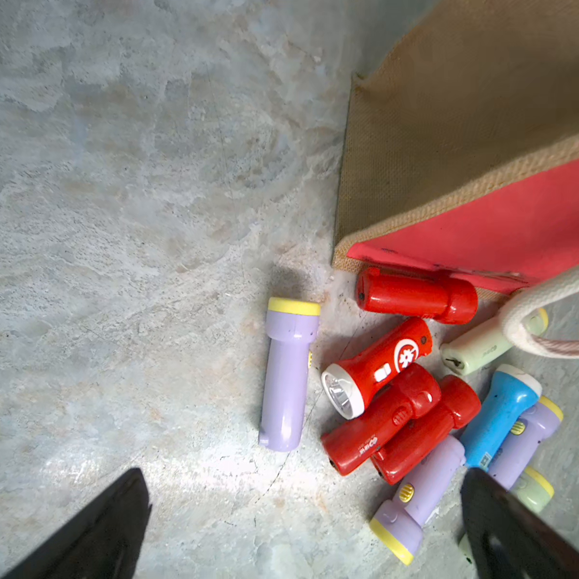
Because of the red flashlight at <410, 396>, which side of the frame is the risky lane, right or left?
Right.
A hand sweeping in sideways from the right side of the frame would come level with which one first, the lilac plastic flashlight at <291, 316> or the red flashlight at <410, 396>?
The red flashlight.
